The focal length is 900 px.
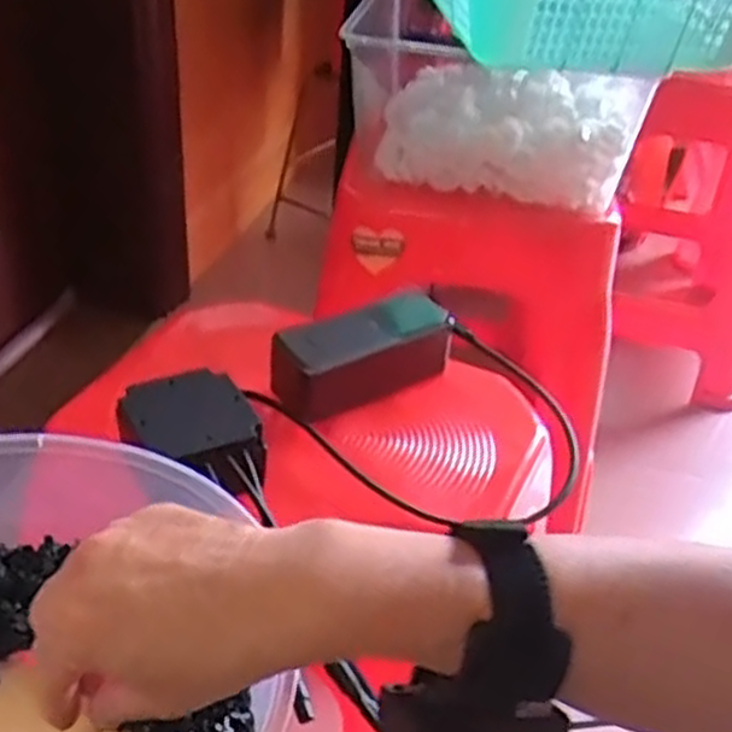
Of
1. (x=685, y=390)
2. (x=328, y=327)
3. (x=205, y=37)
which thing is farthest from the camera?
(x=205, y=37)

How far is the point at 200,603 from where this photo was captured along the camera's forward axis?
30.0 centimetres

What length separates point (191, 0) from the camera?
5.539 ft

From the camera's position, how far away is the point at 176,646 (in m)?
0.297

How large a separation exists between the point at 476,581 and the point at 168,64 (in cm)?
130.7

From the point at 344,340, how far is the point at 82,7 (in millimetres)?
952

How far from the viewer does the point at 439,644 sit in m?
0.298

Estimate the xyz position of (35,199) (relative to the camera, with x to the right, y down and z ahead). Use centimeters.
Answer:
(-53.1, -26.5, 145.4)

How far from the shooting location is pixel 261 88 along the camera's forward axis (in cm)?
186.0

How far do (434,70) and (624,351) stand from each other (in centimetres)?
58.4

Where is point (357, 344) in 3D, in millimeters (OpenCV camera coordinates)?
(-6, -15, 647)

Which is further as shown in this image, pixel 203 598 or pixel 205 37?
pixel 205 37

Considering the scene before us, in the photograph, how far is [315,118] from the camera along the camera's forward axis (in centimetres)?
188.7

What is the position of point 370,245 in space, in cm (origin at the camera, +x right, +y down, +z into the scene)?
(0.4, -12.3, 94.4)

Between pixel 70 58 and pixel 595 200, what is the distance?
85.8 cm

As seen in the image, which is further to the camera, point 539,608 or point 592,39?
point 592,39

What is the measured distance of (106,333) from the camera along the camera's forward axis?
1.582 meters

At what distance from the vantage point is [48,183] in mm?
1449

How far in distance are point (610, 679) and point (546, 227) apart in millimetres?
681

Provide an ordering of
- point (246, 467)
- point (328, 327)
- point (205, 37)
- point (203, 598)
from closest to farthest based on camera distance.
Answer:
point (203, 598) → point (246, 467) → point (328, 327) → point (205, 37)

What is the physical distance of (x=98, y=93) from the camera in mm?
1410

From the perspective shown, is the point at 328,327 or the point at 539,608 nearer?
the point at 539,608

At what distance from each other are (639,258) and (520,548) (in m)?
1.739
